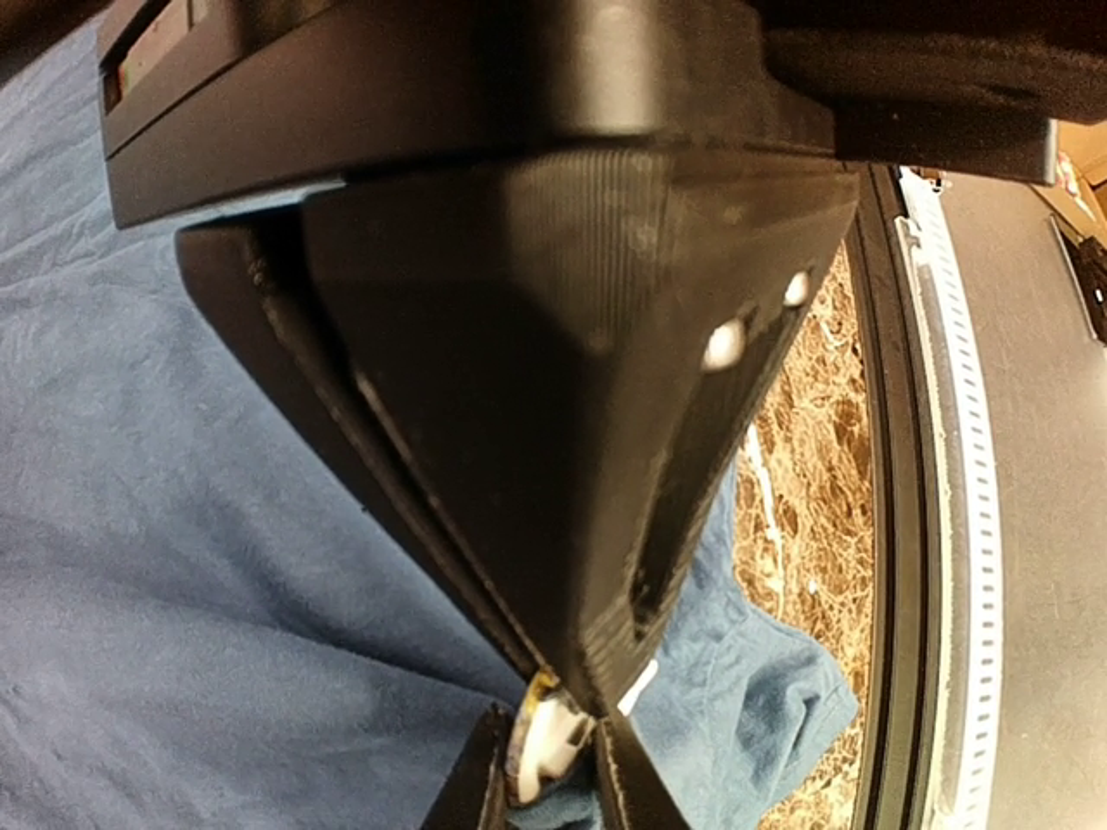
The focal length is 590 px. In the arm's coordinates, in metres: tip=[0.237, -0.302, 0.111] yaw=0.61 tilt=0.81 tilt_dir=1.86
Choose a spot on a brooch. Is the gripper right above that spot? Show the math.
Brooch: pixel (554, 740)
Going straight down, the gripper lands at: (552, 731)
Error right in the image ~ -0.005 m
Error up in the image ~ 0.003 m
Image right, in the arm's axes = (cos(yaw), sin(yaw)) = (cos(0.61), sin(0.61)) = (0.820, 0.573)
Image up, in the arm's axes = (-sin(yaw), cos(yaw)) = (-0.573, 0.820)
Move = error right * image right + error up * image up = -0.005 * (0.820, 0.573) + 0.003 * (-0.573, 0.820) = (-0.006, 0.000) m
New position = tip + move = (0.237, -0.302) + (-0.006, 0.000) = (0.231, -0.302) m
Distance to move = sqrt((-0.006)**2 + 0.000**2) = 0.006 m
Lined up (within 0.02 m)? 0.006 < 0.02, so yes
